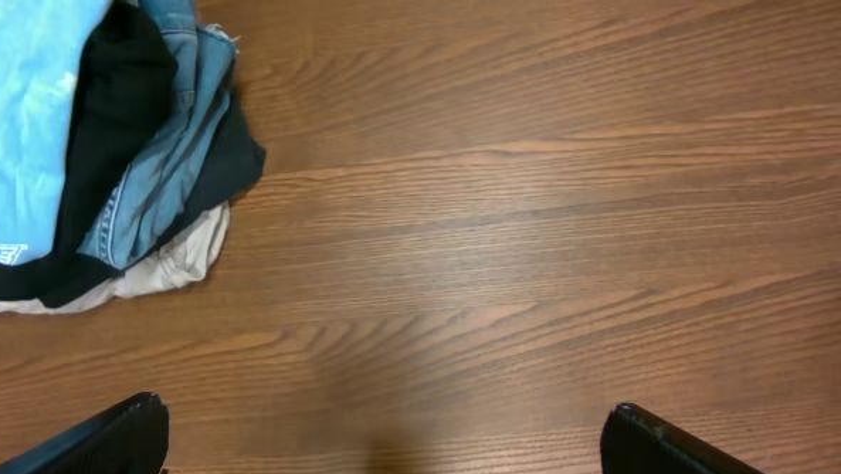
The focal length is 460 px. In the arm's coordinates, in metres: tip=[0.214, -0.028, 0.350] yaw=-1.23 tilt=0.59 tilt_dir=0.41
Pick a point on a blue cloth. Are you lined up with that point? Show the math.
Blue cloth: at (7, 43)
Spot straight below the gripper: (404, 339)
Offset right in the picture: about -0.259 m
Offset up in the picture: about 0.198 m
Picture right, in the arm's axes = (cos(yaw), sin(yaw)) = (cos(-1.23), sin(-1.23)) = (0.334, -0.942)
Picture up, in the arm's axes = (-sin(yaw), cos(yaw)) = (0.942, 0.334)
Move = offset right * picture right + offset up * picture up = -0.259 * (0.334, -0.942) + 0.198 * (0.942, 0.334) = (0.100, 0.310) m
New position = tip + move = (0.214, -0.028) + (0.100, 0.310) = (0.314, 0.282) m
Distance to move = sqrt(0.100^2 + 0.310^2) = 0.326 m
Lined up (within 0.02 m)? 0.326 >= 0.02, so no
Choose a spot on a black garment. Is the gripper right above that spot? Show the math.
Black garment: at (126, 70)
Spot straight below the gripper: (404, 339)
Offset right in the picture: about -0.189 m
Offset up in the picture: about 0.189 m
Picture right, in the arm's axes = (cos(yaw), sin(yaw)) = (cos(-1.23), sin(-1.23)) = (0.334, -0.942)
Picture up, in the arm's axes = (-sin(yaw), cos(yaw)) = (0.942, 0.334)
Move = offset right * picture right + offset up * picture up = -0.189 * (0.334, -0.942) + 0.189 * (0.942, 0.334) = (0.115, 0.241) m
New position = tip + move = (0.214, -0.028) + (0.115, 0.241) = (0.329, 0.213) m
Distance to move = sqrt(0.115^2 + 0.241^2) = 0.267 m
Lined up (within 0.02 m)? 0.267 >= 0.02, so no
